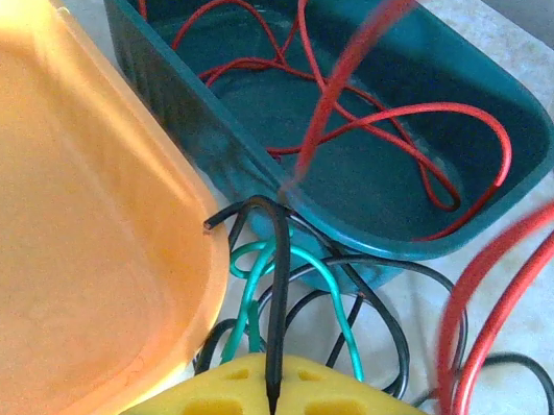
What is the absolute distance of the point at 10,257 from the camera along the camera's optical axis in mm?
169

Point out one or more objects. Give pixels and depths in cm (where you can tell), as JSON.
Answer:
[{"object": "black cable", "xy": [277, 276]}, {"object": "teal bin", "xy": [506, 130]}, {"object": "orange bin", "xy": [48, 236], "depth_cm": 17.9}, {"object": "green cable", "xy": [308, 257]}]

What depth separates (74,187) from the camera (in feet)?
0.639

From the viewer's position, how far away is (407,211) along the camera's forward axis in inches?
9.40

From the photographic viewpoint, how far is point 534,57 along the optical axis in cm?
39.3

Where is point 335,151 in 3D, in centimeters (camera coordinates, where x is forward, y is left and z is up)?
(25.3, -3.5, 3.4)

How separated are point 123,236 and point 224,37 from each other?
17.3 cm

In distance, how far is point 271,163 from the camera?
0.489ft

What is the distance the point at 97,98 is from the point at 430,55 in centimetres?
19.1

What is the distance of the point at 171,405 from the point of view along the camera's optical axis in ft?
0.221

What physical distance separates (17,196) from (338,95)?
0.652 feet

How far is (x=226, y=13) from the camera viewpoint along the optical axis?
302 millimetres

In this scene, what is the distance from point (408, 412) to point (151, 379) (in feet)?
0.206

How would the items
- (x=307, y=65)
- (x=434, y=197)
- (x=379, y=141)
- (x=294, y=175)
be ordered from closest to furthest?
(x=294, y=175), (x=434, y=197), (x=379, y=141), (x=307, y=65)

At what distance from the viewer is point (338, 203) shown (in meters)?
0.229

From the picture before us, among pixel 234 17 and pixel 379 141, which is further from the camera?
pixel 234 17

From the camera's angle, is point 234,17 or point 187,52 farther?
point 234,17

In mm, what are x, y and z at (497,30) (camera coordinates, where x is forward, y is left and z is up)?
(409, -214, 172)
